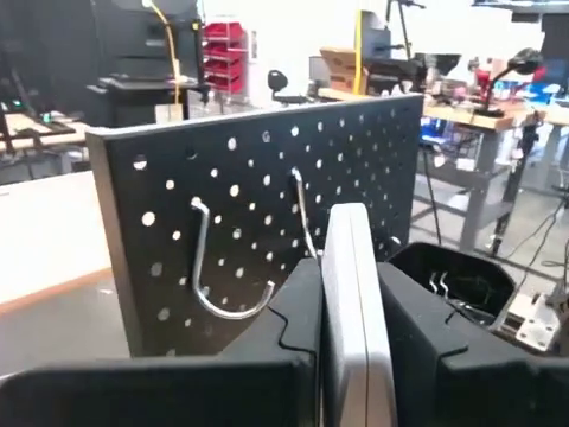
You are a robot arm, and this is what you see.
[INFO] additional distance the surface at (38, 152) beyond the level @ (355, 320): 2.19m
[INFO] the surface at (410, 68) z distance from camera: 2.21m
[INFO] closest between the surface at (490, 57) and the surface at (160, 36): The surface at (490, 57)
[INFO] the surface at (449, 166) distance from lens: 2.08m
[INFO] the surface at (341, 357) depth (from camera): 0.07m
